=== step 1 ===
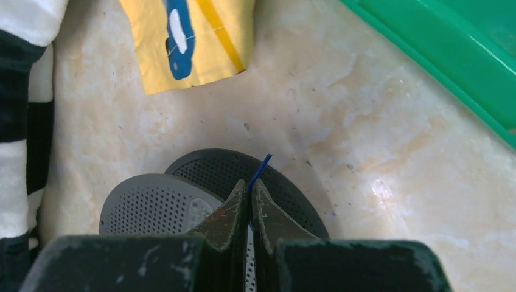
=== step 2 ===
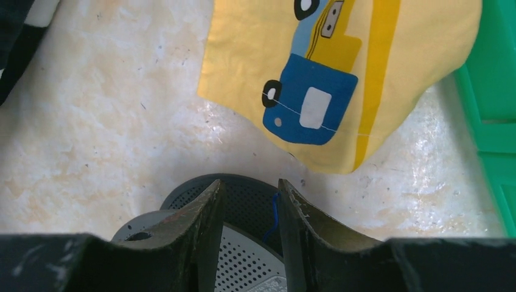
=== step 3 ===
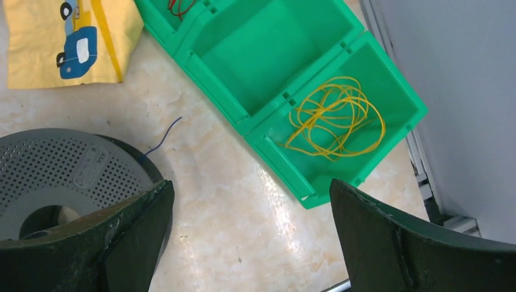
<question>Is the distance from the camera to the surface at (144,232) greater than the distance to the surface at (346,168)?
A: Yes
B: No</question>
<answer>B: No</answer>
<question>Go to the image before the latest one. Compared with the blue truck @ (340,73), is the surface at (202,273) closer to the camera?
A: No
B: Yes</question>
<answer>B: Yes</answer>
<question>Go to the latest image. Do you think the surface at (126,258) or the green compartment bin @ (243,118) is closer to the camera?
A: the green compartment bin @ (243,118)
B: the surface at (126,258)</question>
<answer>B: the surface at (126,258)</answer>
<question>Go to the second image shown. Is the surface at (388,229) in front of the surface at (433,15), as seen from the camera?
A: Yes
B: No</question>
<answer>B: No</answer>
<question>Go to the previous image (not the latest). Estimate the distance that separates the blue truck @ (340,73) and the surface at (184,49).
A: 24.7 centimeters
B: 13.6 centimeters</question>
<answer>B: 13.6 centimeters</answer>
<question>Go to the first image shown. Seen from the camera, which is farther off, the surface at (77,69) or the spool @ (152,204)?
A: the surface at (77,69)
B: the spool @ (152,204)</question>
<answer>A: the surface at (77,69)</answer>
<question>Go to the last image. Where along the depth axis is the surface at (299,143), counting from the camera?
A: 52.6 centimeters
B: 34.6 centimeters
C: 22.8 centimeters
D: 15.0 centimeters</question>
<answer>B: 34.6 centimeters</answer>
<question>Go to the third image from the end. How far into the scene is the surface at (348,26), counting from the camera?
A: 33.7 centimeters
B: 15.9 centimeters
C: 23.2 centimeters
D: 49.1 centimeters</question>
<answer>B: 15.9 centimeters</answer>
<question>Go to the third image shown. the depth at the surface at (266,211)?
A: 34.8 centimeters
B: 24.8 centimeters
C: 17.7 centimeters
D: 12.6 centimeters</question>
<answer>A: 34.8 centimeters</answer>
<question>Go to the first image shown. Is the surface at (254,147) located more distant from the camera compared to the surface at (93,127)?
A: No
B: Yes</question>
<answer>A: No</answer>
